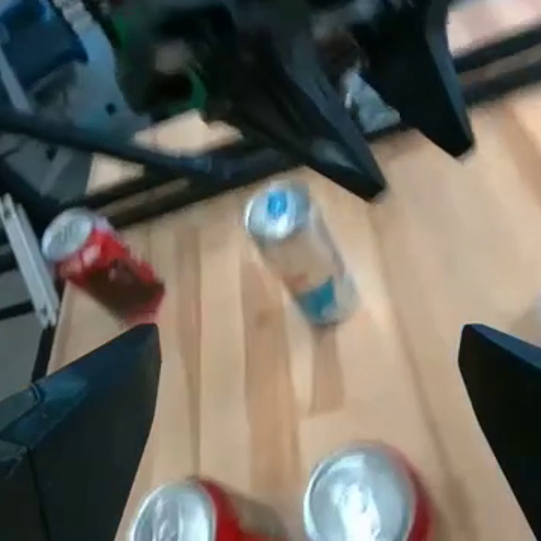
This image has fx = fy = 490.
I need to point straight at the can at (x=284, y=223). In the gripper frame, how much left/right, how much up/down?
Left by 6mm / down by 33mm.
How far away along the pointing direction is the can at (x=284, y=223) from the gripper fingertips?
Approx. 227mm.
